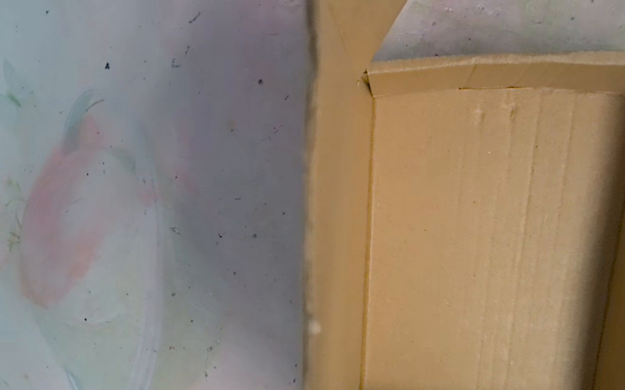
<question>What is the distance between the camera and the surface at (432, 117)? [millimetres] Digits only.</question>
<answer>251</answer>
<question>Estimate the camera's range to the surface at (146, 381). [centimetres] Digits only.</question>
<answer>32.7</answer>
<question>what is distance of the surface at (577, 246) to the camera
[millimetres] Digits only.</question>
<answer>238</answer>
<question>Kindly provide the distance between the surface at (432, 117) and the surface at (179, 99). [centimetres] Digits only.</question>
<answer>17.2</answer>
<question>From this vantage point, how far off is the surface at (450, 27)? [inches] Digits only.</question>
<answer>9.8</answer>
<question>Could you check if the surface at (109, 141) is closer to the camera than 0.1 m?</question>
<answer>Nope</answer>
